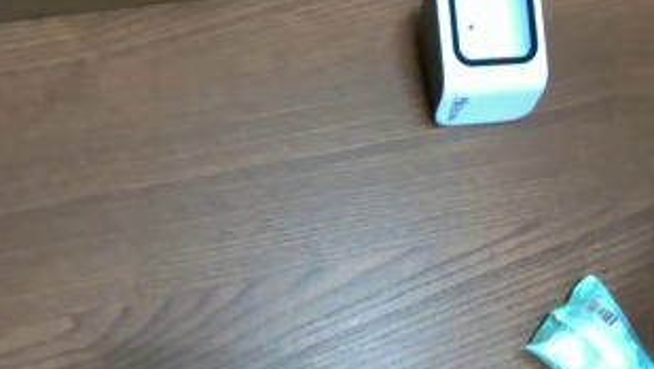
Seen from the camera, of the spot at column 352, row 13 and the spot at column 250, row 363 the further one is the spot at column 352, row 13.
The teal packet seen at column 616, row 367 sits 49.8cm from the camera.
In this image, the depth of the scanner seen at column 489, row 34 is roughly 54.8cm.
